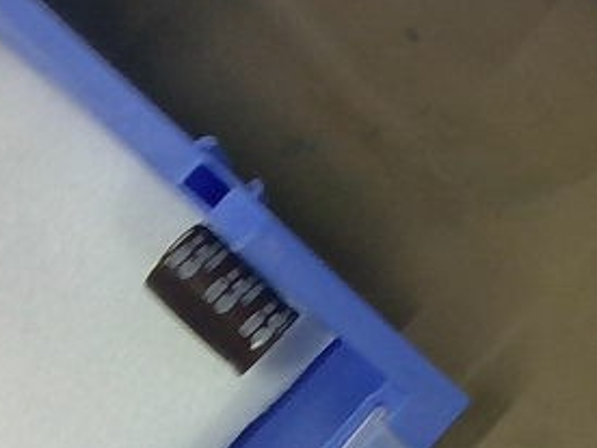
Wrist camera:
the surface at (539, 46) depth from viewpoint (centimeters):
39.6
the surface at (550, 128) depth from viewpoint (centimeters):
39.5
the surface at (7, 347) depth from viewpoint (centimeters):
35.2
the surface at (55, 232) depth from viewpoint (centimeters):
35.1
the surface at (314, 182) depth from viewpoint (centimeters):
39.7
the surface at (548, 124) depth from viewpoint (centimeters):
39.5
